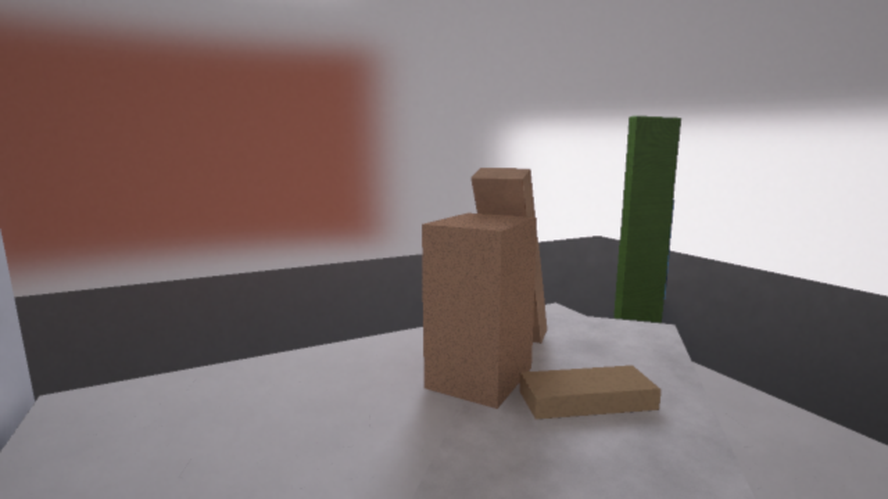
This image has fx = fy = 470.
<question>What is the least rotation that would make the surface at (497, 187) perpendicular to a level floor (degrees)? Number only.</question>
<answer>23</answer>
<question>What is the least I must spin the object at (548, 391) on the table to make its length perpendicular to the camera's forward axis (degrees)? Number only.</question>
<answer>7</answer>
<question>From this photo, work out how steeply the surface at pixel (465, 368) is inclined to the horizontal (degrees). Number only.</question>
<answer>90</answer>
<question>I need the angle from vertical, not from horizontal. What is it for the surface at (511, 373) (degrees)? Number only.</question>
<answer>0</answer>
